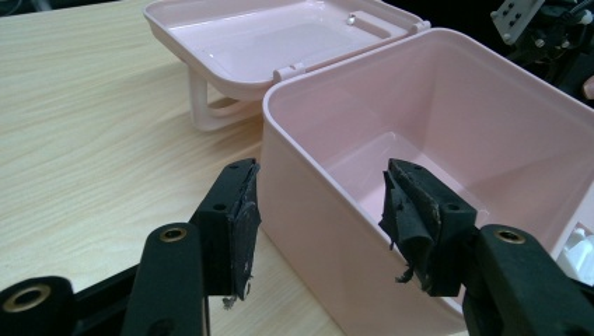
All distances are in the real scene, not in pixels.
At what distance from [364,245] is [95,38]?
41.1 cm

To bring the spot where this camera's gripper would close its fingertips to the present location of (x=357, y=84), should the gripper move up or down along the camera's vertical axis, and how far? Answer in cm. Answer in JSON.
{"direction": "up", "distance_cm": 7.2}

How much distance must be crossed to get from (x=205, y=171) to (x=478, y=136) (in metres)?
0.261

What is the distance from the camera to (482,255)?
6.7 cm

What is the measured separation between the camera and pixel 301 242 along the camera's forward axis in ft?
0.671

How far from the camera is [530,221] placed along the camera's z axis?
268 millimetres

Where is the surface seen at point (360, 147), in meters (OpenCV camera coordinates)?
(0.071, -0.021, 0.332)

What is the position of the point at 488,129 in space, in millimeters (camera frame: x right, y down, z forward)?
(178, -35, 279)

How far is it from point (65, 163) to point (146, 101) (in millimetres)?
99

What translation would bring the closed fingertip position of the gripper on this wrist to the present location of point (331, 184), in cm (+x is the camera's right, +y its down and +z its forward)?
(0.6, 0.1, 3.0)

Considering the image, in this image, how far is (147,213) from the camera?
9.77 inches

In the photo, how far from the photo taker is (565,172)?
239 millimetres

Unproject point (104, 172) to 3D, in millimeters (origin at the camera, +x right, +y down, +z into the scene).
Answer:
(-167, 5, 263)

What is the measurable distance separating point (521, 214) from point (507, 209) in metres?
0.013

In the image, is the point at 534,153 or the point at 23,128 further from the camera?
the point at 23,128

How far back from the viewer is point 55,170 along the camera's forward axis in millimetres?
257

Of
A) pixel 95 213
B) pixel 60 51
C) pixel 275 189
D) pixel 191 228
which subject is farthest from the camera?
pixel 60 51

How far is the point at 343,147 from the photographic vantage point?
31.3 cm

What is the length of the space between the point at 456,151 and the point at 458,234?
0.271 meters

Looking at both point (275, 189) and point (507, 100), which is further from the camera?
point (507, 100)

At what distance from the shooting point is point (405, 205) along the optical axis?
0.298ft

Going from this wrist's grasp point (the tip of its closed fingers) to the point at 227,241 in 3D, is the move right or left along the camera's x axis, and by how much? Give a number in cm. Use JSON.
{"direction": "left", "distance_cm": 2.7}

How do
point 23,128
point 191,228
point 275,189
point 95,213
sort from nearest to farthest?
point 191,228, point 275,189, point 95,213, point 23,128

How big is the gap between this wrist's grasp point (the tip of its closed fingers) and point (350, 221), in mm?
43

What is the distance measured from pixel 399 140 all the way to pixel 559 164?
14.6 cm

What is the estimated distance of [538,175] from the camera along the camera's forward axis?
0.845 feet

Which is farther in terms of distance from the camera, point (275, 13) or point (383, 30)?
point (275, 13)
